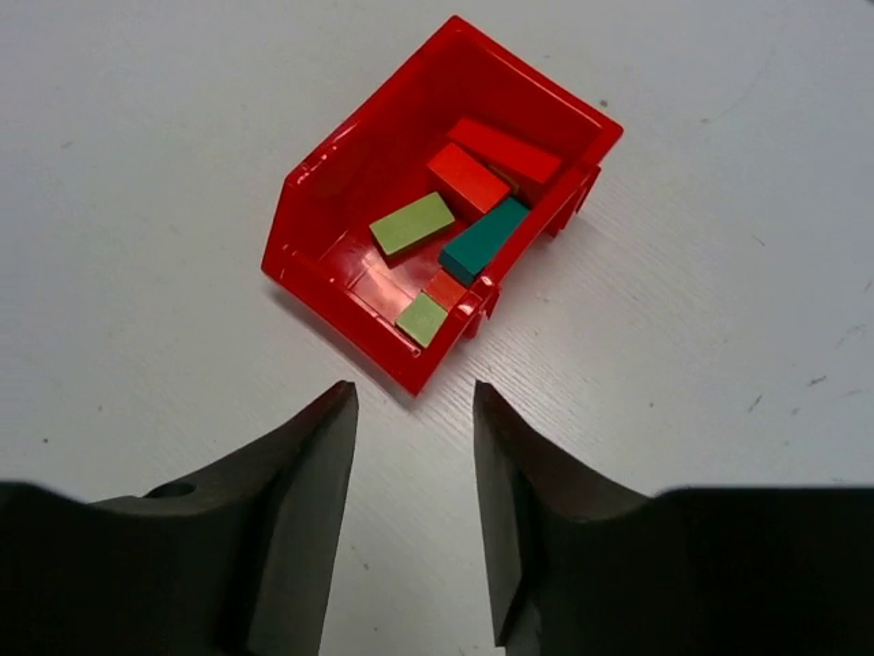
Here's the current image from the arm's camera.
Identify the one nearer the gripper fingertips: the teal bar at pixel x=469, y=253 or the lime-green block at pixel x=399, y=231.
The teal bar.
Which way should I jog the tool to line it up with the red plastic bin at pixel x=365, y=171, left or right?
Left.
